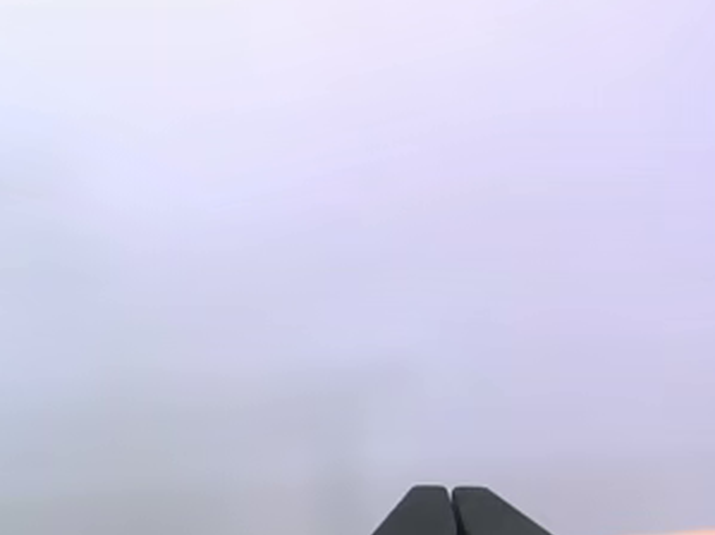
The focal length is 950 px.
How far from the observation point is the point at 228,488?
1100mm

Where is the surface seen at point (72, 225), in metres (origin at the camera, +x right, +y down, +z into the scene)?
(-0.299, -0.043, 1.005)

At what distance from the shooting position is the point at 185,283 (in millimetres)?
1030

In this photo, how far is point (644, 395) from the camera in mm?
1090

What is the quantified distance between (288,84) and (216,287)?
0.23m

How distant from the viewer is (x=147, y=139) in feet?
3.23

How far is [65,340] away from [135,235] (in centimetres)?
14.5

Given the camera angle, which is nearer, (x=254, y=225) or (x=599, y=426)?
(x=254, y=225)

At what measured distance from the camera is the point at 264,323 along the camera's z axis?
1.05 metres

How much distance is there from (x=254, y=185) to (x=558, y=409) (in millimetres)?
434

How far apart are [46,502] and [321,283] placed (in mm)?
419

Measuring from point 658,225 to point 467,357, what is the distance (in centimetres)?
25.5

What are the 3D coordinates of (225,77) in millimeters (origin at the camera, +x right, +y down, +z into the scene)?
(-132, -189, 972)

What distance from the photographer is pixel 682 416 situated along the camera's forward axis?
109.8cm

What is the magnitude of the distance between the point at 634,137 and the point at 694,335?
0.24 meters

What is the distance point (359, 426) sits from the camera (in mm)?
1088

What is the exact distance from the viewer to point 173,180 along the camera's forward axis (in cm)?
99.7

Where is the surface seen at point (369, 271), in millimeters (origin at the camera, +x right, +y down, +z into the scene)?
(13, 5, 1037)

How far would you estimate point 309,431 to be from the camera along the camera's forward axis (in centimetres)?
108.6

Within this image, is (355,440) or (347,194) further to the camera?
(355,440)
